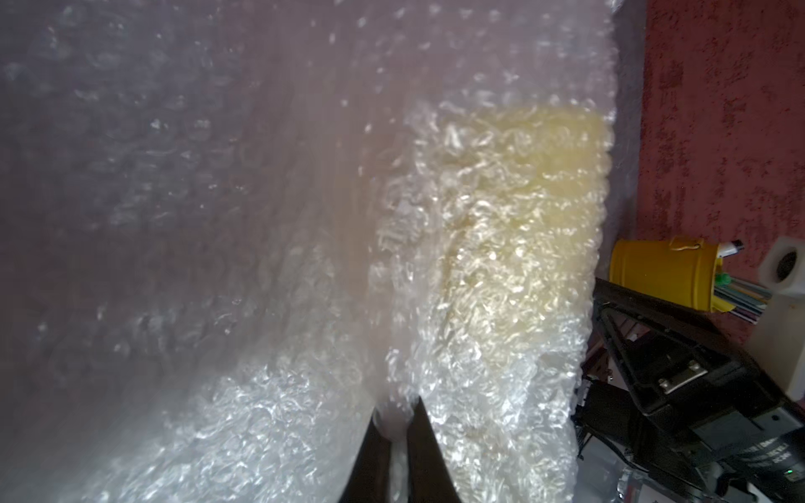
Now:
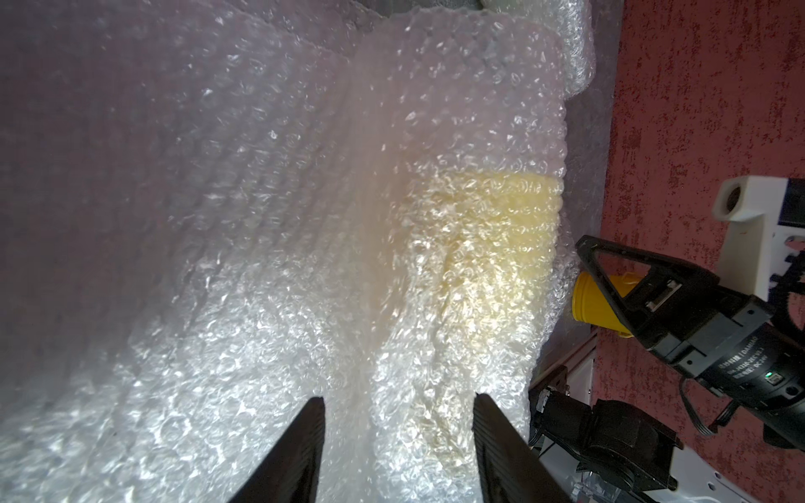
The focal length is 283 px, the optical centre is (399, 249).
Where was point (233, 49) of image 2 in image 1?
[75, 5]
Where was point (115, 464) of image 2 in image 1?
out of view
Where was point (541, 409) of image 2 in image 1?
[582, 402]
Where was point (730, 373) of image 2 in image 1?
moved
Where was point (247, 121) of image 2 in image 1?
[121, 113]
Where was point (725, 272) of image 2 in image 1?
moved
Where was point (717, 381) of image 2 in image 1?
moved
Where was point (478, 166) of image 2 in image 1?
moved
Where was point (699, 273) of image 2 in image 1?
moved
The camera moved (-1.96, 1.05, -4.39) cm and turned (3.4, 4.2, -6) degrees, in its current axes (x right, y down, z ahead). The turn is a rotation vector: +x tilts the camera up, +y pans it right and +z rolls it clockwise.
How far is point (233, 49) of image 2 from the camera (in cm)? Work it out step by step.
Same point in image 1: (75, 5)
Lens distortion: small, but non-square pixels can throw off triangulation
Depth ≈ 12.2 cm
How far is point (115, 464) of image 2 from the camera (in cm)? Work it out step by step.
Same point in image 1: out of view, so can't triangulate
Depth ≈ 11.1 cm
